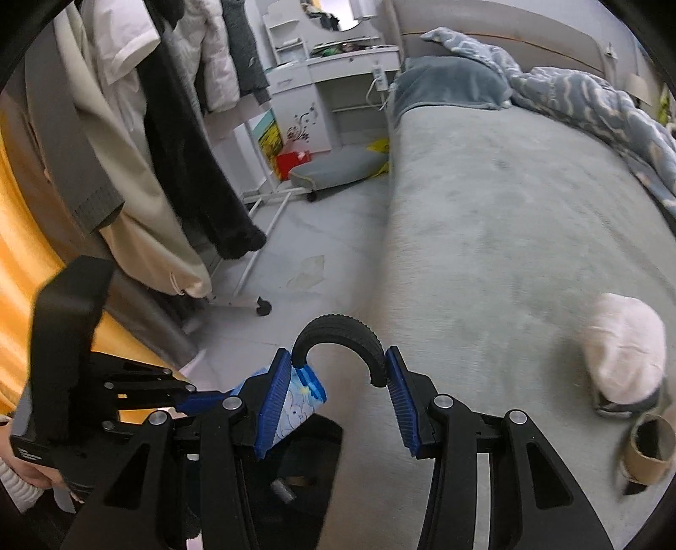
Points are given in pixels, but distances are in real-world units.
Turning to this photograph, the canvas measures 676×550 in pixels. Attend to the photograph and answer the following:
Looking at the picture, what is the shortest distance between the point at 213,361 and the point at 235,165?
92.6cm

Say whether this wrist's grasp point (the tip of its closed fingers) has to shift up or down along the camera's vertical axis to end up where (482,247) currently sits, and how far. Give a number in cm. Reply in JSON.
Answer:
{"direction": "up", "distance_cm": 7.0}

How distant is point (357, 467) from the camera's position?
0.449 feet

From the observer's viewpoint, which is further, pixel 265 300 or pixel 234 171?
pixel 234 171

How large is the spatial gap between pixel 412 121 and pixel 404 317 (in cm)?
58.2

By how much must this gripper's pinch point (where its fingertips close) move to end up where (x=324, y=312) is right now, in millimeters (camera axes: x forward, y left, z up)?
(622, 39, -44)

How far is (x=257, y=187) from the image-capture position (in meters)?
1.223

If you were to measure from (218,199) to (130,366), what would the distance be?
0.387 m

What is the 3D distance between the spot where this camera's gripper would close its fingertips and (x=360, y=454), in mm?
76

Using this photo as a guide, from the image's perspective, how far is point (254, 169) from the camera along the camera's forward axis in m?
1.151

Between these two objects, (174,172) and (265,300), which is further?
(265,300)

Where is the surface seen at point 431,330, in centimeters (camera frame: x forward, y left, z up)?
(17.4, -6.7, -3.2)

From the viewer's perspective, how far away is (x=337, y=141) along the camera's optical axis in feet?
4.935

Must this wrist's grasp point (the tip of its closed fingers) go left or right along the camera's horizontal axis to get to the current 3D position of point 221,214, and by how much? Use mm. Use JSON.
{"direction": "left", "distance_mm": 231}

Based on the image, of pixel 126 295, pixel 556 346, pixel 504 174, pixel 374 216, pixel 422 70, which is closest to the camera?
pixel 556 346

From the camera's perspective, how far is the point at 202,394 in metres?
0.153

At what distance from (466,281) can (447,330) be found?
0.156 ft

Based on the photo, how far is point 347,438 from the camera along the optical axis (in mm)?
167

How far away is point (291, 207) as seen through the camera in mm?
1193

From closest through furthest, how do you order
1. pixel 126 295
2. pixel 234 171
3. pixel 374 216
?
pixel 126 295 → pixel 374 216 → pixel 234 171

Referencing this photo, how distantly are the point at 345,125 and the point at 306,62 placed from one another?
1.833 ft

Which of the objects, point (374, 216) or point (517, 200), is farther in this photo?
point (374, 216)

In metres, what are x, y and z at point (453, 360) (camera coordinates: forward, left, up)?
(0.151, -0.075, -0.049)

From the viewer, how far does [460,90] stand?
583 mm

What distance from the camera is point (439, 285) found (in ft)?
0.645

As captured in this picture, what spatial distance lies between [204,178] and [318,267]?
0.525 m

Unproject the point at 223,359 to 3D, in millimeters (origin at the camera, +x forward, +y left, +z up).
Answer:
(716, 348, -227)
